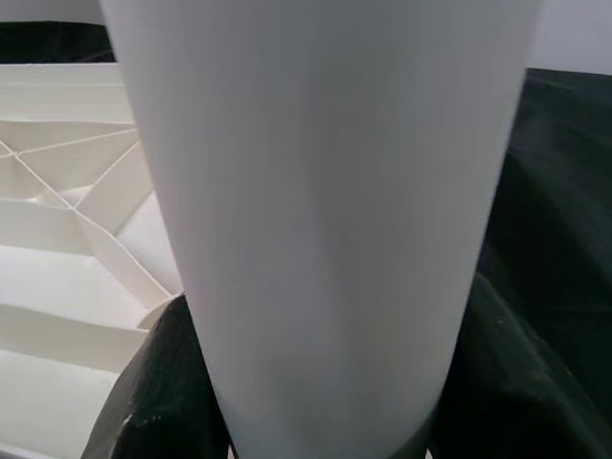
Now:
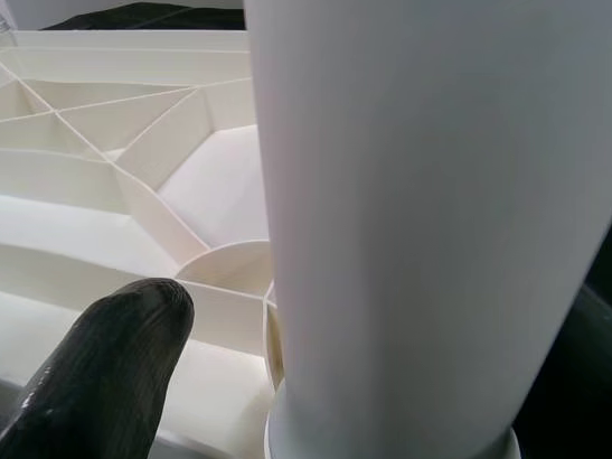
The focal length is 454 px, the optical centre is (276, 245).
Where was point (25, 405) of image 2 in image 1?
on the gripper
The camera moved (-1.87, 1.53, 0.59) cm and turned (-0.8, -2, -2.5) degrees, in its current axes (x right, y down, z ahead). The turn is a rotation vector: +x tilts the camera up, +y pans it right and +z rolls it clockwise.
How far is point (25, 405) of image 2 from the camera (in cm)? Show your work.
Same point in image 1: it moves with the camera, so can't triangulate
Depth ≈ 5.8 cm
